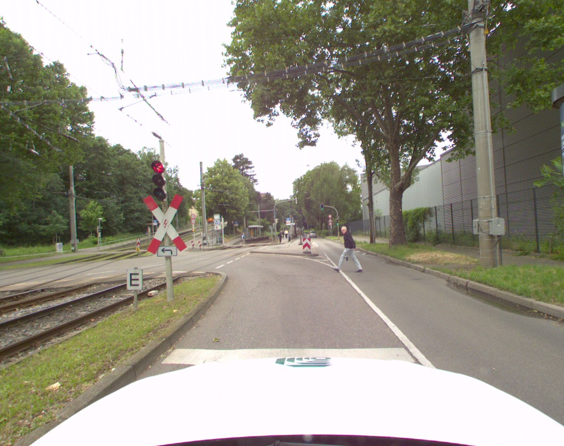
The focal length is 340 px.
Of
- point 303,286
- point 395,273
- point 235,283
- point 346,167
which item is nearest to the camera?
point 303,286

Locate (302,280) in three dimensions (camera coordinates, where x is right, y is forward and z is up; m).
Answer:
(0.68, 10.70, -1.79)

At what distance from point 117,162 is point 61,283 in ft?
197

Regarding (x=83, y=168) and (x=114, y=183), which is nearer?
(x=83, y=168)

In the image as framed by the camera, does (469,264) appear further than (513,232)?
No

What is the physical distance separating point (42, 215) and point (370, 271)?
185ft

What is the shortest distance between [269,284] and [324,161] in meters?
68.1

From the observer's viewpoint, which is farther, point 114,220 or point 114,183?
point 114,183

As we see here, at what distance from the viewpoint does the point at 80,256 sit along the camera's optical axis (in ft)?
127

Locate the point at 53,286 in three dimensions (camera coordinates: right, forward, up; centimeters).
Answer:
(-841, 1299, -232)

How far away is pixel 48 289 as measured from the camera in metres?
12.4

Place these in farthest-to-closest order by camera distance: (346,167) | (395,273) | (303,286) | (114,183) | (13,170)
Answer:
(346,167), (114,183), (13,170), (395,273), (303,286)

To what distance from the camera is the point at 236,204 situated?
194 feet

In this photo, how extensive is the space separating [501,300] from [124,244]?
56.3m

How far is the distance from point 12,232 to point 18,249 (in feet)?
13.7

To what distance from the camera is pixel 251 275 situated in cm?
1224

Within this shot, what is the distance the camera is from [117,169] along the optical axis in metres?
67.7

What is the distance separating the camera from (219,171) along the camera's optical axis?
59681mm

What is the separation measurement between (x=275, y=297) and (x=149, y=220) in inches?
2751

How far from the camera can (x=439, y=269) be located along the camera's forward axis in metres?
11.2

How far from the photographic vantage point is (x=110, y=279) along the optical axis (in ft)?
44.8

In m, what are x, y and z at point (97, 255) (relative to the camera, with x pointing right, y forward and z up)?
(-20.36, 38.85, -3.58)

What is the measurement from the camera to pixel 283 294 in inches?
327
